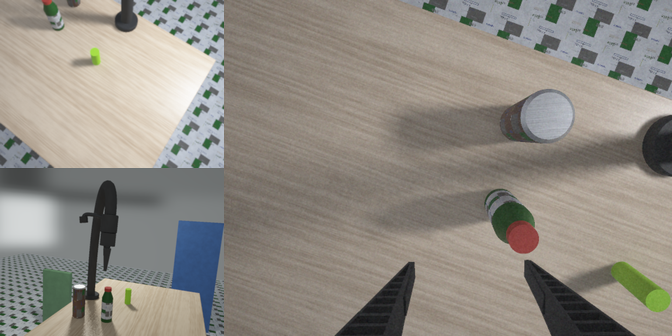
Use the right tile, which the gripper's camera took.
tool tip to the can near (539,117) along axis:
106 millimeters
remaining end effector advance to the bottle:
112 millimeters
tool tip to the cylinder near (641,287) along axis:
166 millimeters
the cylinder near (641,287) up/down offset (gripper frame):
down: 118 millimeters
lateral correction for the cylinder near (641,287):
right: 237 millimeters
